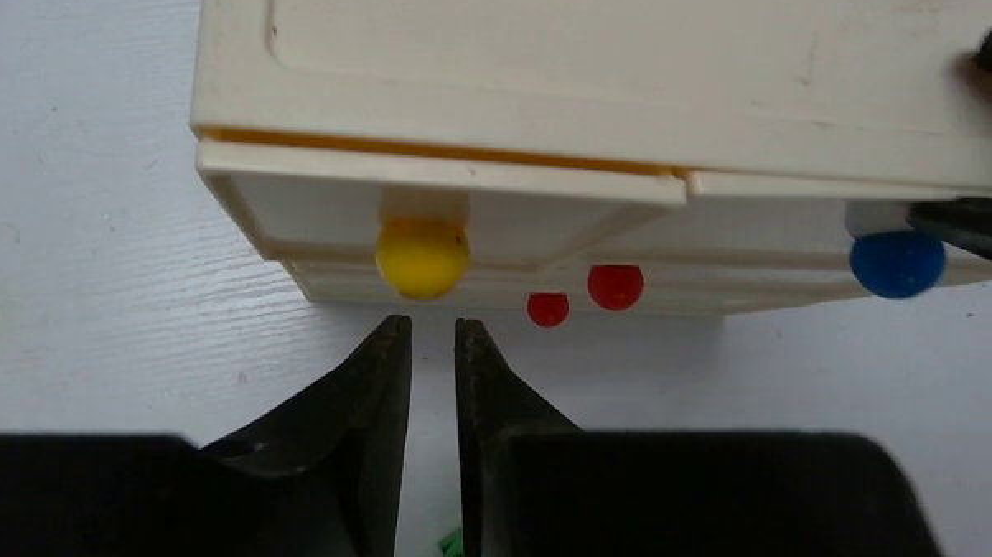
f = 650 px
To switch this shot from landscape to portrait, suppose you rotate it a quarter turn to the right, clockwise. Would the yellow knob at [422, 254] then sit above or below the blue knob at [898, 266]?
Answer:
above
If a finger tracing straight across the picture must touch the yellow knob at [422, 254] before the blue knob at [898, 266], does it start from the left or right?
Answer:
left
